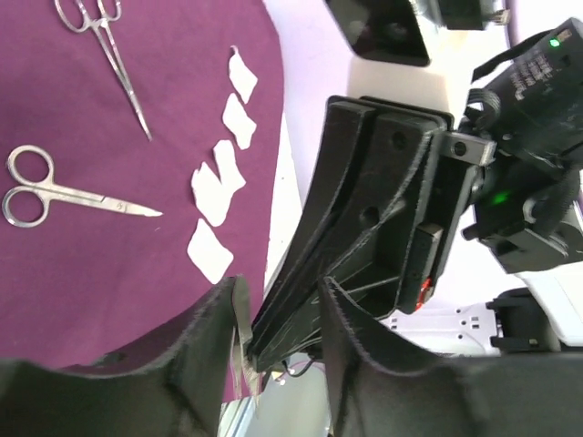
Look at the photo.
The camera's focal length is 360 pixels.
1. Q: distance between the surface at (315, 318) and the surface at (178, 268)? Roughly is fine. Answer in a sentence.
My estimate is 25 centimetres.
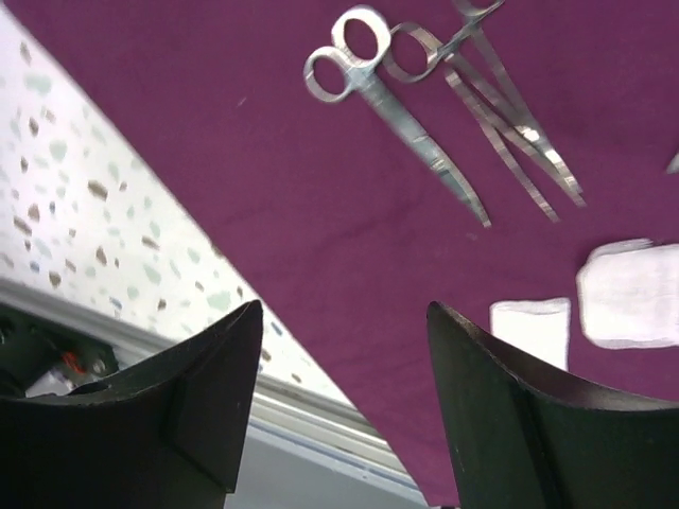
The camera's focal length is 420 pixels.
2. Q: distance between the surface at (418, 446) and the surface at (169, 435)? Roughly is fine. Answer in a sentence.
My estimate is 37 centimetres.
